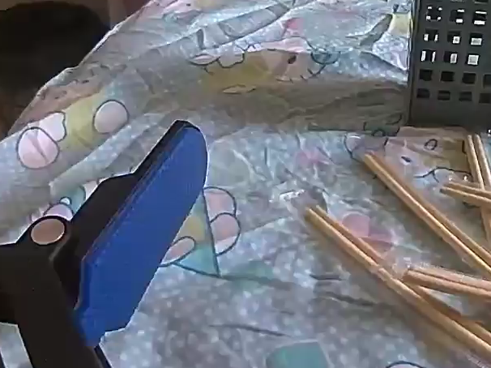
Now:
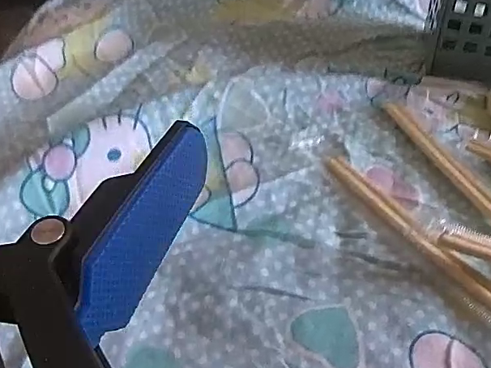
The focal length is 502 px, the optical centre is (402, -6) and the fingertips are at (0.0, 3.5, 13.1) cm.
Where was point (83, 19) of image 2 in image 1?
[81, 94]
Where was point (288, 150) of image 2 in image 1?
[269, 203]
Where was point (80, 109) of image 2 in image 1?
[79, 173]
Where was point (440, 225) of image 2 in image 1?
[408, 263]
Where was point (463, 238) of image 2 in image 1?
[434, 275]
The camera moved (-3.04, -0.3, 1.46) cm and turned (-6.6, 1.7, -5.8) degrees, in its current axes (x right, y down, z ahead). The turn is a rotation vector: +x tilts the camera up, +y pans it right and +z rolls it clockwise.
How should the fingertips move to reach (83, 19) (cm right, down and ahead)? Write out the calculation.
Match in image 1: (81, 94)
Lens distortion: too large to triangulate
Depth ≈ 27.1 cm
Right of the camera ≈ -20.2 cm
Down from the camera ≈ 1.6 cm
Offset = (right, down, depth) − fingertips = (-20.2, 1.6, 27.1) − (0.0, 3.5, 13.1) = (-20.2, -1.9, 14.0) cm
Between the fingers? no
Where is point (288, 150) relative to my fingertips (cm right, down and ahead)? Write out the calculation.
Match in image 1: (269, 203)
Lens distortion: too large to triangulate
Depth ≈ 23.5 cm
Right of the camera ≈ -5.6 cm
Down from the camera ≈ 7.7 cm
Offset = (right, down, depth) − fingertips = (-5.6, 7.7, 23.5) − (0.0, 3.5, 13.1) = (-5.6, 4.2, 10.4) cm
Between the fingers? no
